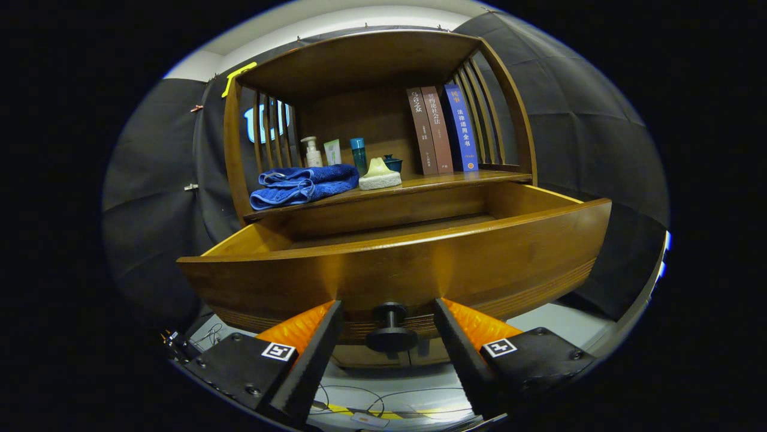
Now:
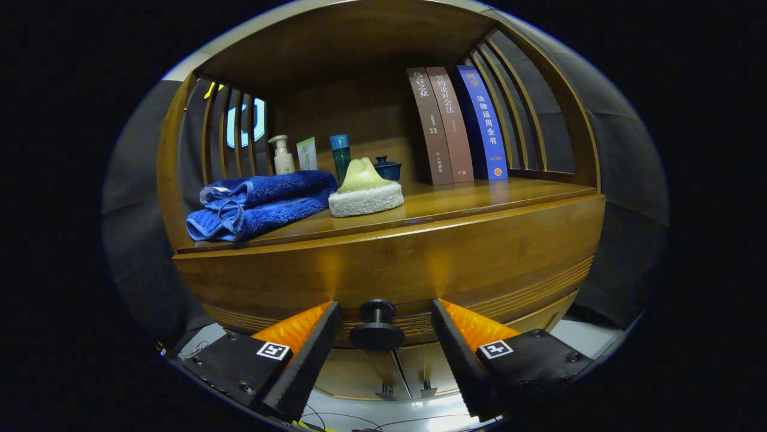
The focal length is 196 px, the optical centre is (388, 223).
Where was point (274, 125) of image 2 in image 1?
[300, 126]
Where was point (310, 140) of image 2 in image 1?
[335, 142]
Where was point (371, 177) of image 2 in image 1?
[383, 169]
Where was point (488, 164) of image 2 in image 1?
[463, 160]
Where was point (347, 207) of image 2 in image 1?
[370, 184]
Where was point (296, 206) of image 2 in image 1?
[337, 185]
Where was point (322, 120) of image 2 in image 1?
[339, 124]
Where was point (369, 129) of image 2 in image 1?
[378, 132]
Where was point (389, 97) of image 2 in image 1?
[394, 106]
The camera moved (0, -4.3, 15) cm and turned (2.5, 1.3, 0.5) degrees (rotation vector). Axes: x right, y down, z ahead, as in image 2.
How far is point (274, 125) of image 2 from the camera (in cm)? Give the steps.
In image 1: (300, 126)
Lens distortion: too large to triangulate
Depth ≈ 42.0 cm
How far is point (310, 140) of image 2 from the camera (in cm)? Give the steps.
In image 1: (335, 142)
Lens distortion: too large to triangulate
Depth ≈ 34.7 cm
